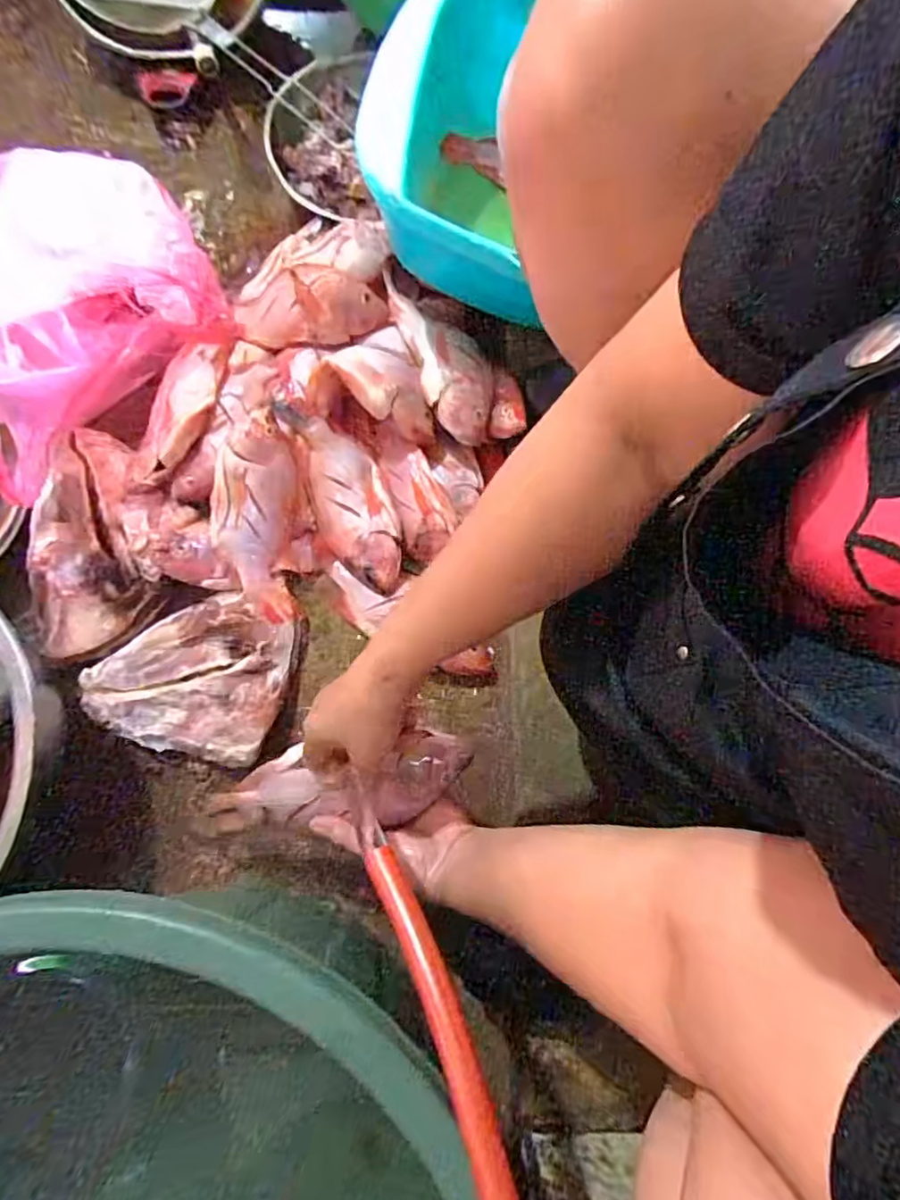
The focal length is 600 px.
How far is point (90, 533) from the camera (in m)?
0.58
